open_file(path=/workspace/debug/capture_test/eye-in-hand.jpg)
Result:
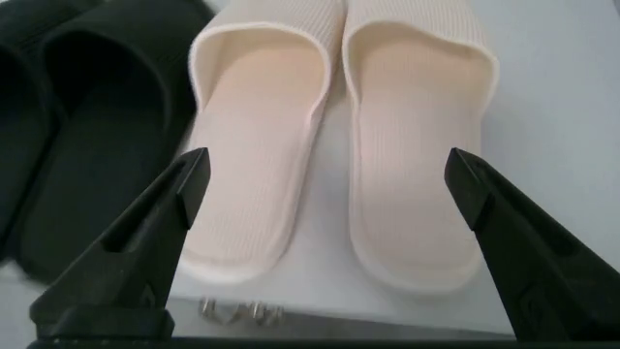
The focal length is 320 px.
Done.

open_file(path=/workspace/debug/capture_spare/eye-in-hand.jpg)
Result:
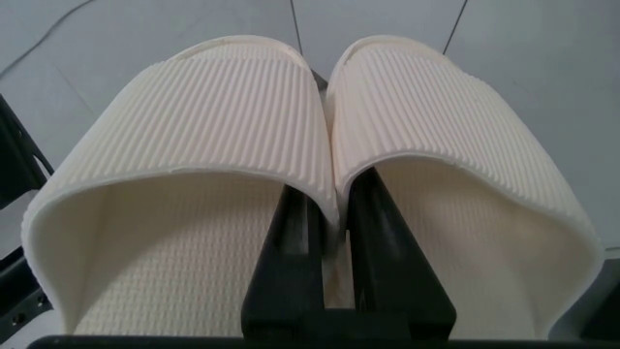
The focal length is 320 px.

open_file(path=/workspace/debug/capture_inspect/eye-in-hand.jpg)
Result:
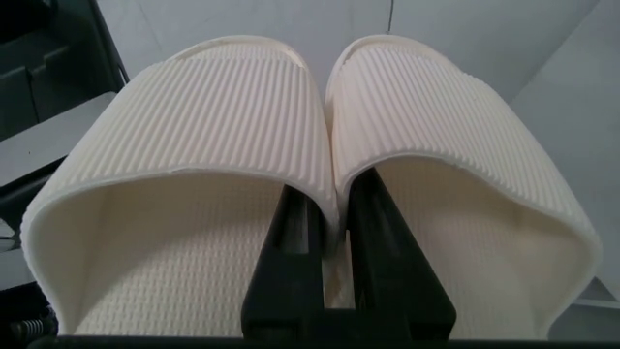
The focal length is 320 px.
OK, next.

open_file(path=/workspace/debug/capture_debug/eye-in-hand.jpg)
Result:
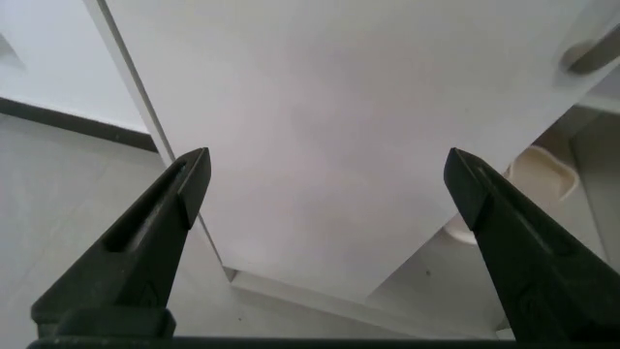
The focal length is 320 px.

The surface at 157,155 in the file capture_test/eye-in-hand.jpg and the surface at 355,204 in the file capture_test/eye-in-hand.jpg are 16.6 centimetres apart.
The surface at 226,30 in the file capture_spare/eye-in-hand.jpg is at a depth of 82.8 centimetres.
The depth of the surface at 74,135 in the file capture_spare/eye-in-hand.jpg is 83.8 centimetres.
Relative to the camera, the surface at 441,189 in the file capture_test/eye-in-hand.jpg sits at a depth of 20.4 centimetres.
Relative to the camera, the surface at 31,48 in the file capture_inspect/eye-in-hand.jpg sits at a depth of 36.8 centimetres.
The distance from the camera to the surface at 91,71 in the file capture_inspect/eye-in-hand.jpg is 36.4 centimetres.
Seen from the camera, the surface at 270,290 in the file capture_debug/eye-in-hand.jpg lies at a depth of 64.0 centimetres.
